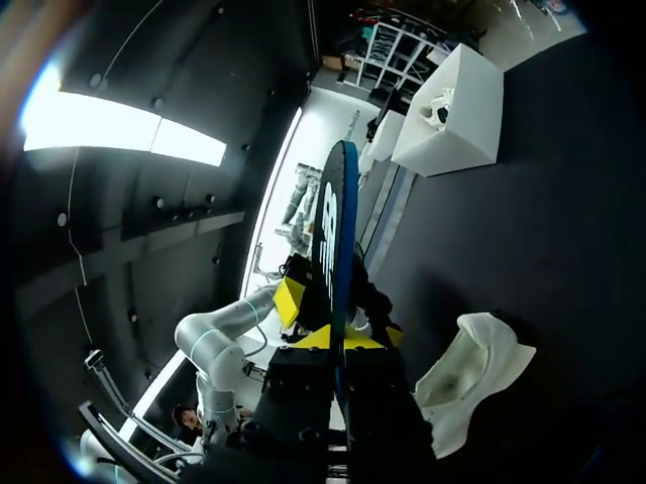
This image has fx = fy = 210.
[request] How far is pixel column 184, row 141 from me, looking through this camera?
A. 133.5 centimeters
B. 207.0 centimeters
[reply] A.
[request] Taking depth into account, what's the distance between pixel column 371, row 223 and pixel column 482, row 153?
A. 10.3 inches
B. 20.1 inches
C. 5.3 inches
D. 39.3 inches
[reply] D.
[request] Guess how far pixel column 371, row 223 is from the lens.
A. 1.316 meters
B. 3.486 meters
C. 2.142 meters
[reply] A.
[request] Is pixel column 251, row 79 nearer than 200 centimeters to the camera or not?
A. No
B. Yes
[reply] A.
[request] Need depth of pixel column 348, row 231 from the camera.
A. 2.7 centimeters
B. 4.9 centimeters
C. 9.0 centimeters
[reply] C.
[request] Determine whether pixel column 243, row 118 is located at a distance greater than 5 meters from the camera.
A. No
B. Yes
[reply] A.
